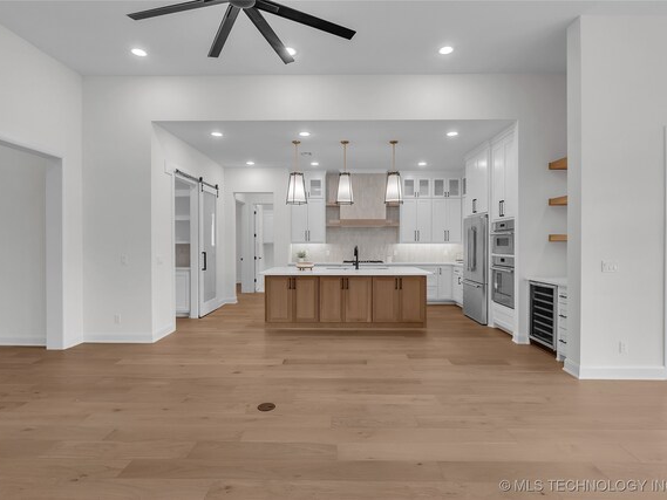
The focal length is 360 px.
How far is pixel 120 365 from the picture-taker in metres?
3.82

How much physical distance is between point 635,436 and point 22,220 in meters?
6.42

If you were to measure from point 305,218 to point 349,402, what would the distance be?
5562mm

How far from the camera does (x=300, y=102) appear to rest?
181 inches

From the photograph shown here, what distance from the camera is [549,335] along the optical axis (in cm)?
417

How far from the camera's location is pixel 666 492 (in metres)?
1.84

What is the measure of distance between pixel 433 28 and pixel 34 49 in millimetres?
4270

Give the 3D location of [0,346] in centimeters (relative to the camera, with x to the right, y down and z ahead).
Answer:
(-412, 119, 457)

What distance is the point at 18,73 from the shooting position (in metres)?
3.83

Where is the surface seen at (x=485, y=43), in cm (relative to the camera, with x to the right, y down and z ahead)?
(162, -219, 384)

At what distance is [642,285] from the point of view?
3.35 m

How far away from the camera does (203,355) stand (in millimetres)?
4203

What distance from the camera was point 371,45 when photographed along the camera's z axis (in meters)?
3.88

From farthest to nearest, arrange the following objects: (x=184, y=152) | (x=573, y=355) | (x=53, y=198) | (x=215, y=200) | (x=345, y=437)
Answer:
1. (x=215, y=200)
2. (x=184, y=152)
3. (x=53, y=198)
4. (x=573, y=355)
5. (x=345, y=437)

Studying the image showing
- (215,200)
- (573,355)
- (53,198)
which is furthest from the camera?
(215,200)

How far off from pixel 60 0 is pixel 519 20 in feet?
13.8

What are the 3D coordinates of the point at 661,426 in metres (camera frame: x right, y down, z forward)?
(2.26, 1.22, 2.47)

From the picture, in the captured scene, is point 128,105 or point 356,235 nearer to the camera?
point 128,105

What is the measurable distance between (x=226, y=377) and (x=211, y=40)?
3.46 m

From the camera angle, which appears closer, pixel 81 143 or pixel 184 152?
pixel 81 143

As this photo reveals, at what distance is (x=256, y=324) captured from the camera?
583cm

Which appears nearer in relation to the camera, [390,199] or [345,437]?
[345,437]

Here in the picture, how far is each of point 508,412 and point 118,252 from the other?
4668 millimetres
